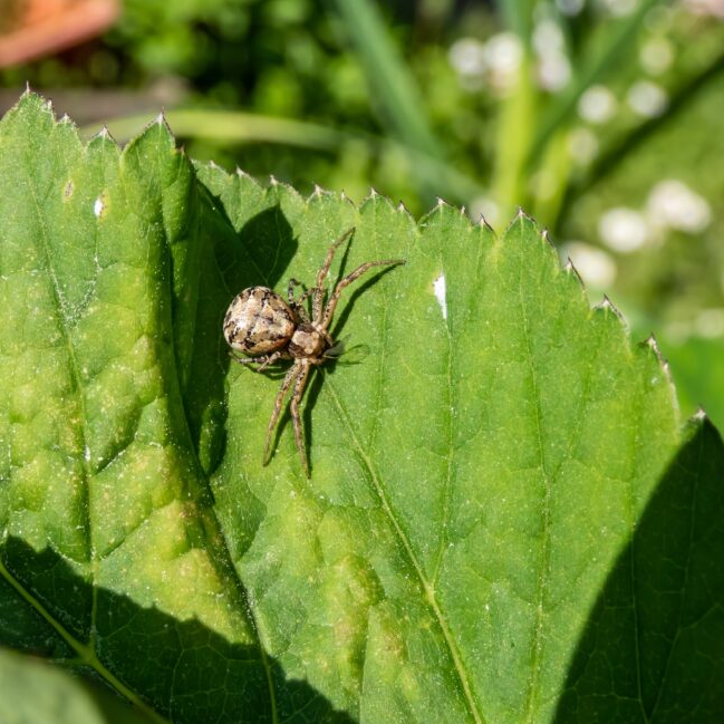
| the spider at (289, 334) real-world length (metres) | 0.016 |
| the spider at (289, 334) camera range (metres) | 0.106 |
